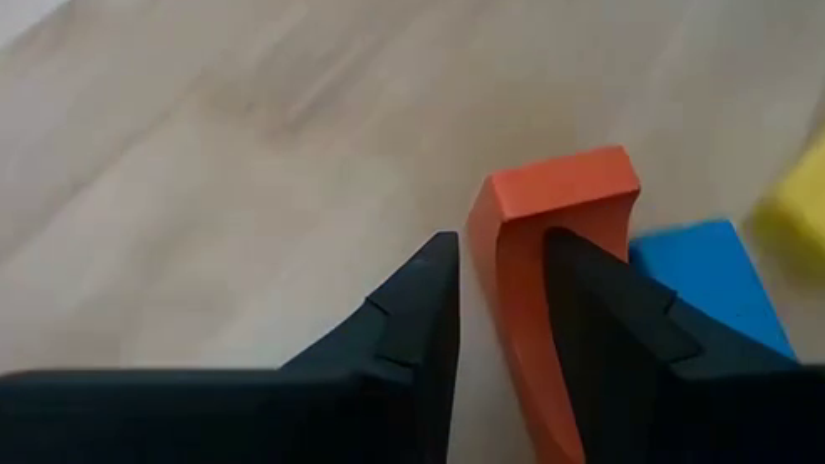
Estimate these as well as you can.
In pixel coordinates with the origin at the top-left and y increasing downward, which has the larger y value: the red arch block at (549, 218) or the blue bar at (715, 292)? the blue bar
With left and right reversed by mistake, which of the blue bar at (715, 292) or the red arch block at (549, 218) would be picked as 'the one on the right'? the red arch block
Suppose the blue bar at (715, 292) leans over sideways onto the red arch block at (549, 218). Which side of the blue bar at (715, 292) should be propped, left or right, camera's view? left
